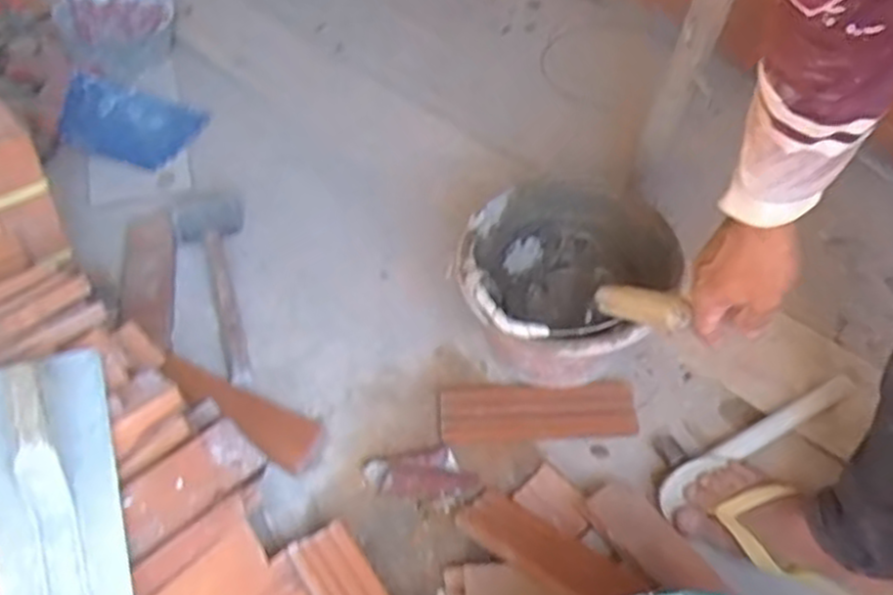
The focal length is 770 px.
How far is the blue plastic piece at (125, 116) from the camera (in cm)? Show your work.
Edges: (65, 92), (199, 135)
Actual size across the view ~ 22.0 cm
Size in the image = sqrt((199 - 65)**2 + (135 - 92)**2) = 141 px
Distance from the camera = focal length * actual size / size in the image = 770 * 22.0 / 141 = 120.1 cm
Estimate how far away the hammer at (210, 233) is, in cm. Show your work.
Edges: (222, 188), (230, 381)
Actual size across the view ~ 25.7 cm
Size in the image = sqrt((230 - 222)**2 + (381 - 188)**2) = 193 px
Distance from the camera = focal length * actual size / size in the image = 770 * 25.7 / 193 = 102.5 cm
